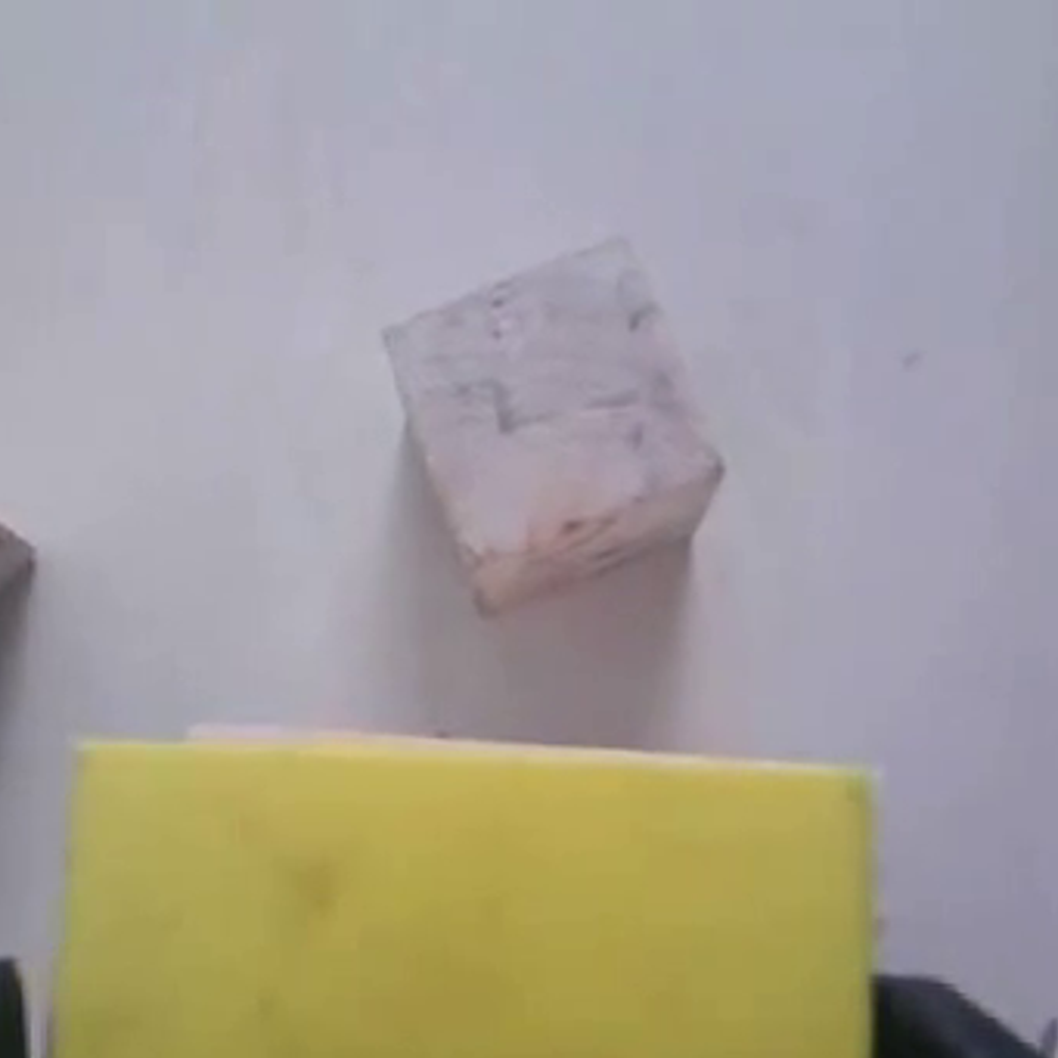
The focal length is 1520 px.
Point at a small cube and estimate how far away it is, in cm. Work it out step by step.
Pixel: (563, 448)
Opposite edges: (430, 474), (685, 374)
Size in pixels = sqrt((685 - 430)^2 + (474 - 374)^2) = 274 px
Physical size ≈ 3.9 cm
Depth = focal length * physical size / size in pixels = 1520 * 3.9 / 274 = 21.6 cm
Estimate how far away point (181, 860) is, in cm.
11.2
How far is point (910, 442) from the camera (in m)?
0.257
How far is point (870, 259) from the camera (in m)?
0.263
